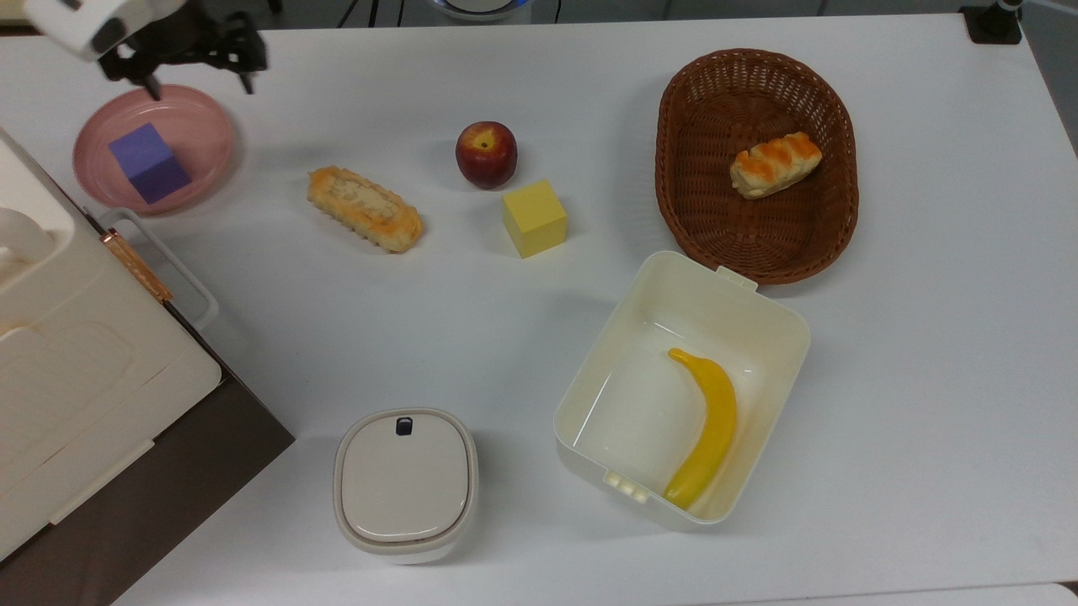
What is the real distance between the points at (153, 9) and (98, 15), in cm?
4.2
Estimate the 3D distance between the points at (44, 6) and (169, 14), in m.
0.089
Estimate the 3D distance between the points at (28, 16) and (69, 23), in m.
0.037
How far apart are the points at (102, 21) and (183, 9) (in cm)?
7.3
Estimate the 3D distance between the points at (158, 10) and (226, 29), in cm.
9.4
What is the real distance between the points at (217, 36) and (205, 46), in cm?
1.6
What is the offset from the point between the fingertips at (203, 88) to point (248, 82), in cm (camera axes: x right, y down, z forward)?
5.0, -0.3, -1.0
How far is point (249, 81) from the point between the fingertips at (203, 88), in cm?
5.4
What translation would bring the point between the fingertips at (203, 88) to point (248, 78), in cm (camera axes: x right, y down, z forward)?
5.4, -0.5, -1.7
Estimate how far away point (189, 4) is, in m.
0.635
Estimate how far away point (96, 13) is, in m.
0.571
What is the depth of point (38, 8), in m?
0.573
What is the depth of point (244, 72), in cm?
74.4
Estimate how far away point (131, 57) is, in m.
0.727
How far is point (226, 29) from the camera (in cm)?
69.3
